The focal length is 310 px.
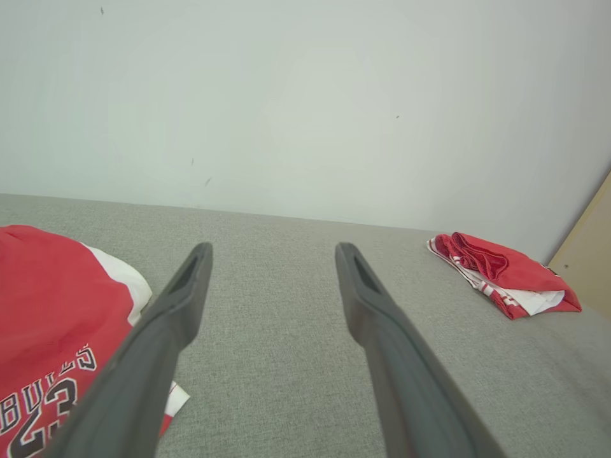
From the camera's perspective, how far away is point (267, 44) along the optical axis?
511 mm

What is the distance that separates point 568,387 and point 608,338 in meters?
0.204

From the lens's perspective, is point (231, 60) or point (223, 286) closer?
point (223, 286)

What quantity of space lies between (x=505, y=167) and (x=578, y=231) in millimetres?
460

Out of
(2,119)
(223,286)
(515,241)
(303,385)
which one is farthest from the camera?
(515,241)

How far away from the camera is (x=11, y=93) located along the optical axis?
15.54 inches

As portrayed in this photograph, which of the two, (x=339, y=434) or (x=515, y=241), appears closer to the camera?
(x=339, y=434)

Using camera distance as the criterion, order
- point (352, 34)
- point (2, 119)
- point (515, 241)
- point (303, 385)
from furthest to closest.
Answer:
point (515, 241)
point (352, 34)
point (2, 119)
point (303, 385)

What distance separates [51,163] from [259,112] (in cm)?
36.0

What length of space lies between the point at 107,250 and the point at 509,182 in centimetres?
97.0

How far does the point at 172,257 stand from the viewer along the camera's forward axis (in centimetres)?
30.8

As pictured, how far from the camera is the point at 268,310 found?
28.0cm

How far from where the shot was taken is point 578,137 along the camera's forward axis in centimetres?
91.3

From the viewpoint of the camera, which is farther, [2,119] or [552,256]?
[552,256]

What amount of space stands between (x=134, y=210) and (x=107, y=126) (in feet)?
0.619

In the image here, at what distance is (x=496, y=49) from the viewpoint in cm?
68.6

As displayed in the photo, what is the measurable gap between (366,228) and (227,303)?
1.090 feet

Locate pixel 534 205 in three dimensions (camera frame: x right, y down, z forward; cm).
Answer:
(68.0, -7.0, 97.2)

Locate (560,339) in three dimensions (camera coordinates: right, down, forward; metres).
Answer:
(0.320, 0.139, 0.400)

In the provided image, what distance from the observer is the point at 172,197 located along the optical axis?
0.555 meters

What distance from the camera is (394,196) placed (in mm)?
760

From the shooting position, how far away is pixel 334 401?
225mm

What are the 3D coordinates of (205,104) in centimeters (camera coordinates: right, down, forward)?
(-16.9, -21.4, 51.2)
